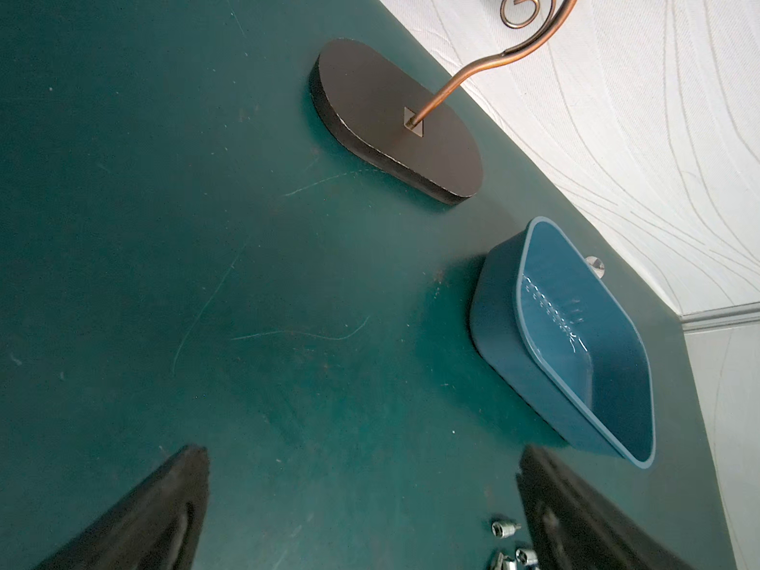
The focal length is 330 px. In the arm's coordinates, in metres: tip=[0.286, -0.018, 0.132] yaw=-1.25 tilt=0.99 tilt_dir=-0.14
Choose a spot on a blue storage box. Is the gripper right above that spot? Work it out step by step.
Blue storage box: at (546, 313)
Where the gripper would land: (252, 444)
Error right in the image ≈ 0.335 m
Error up in the image ≈ 0.125 m
Image right, in the arm's axes = (cos(yaw), sin(yaw)) = (cos(-1.25), sin(-1.25)) = (0.315, -0.949)
Image up, in the arm's axes = (-sin(yaw), cos(yaw)) = (0.949, 0.315)
Move = error right * image right + error up * image up = 0.335 * (0.315, -0.949) + 0.125 * (0.949, 0.315) = (0.224, -0.279) m
Goal = tip + move = (0.286, -0.018) + (0.224, -0.279) = (0.510, -0.297) m
Distance to move = sqrt(0.224^2 + (-0.279)^2) = 0.358 m
Lined up (within 0.02 m)? 0.358 >= 0.02, so no
